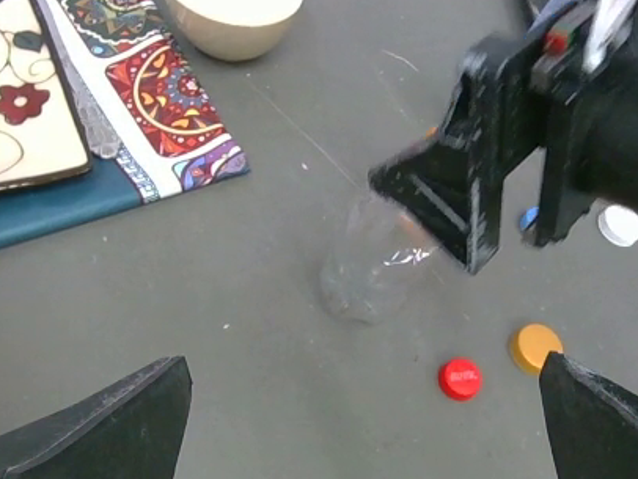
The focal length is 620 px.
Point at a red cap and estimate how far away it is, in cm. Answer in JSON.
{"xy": [461, 377], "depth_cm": 44.2}
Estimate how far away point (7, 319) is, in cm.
38.6
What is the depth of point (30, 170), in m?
0.419
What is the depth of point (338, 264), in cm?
46.5
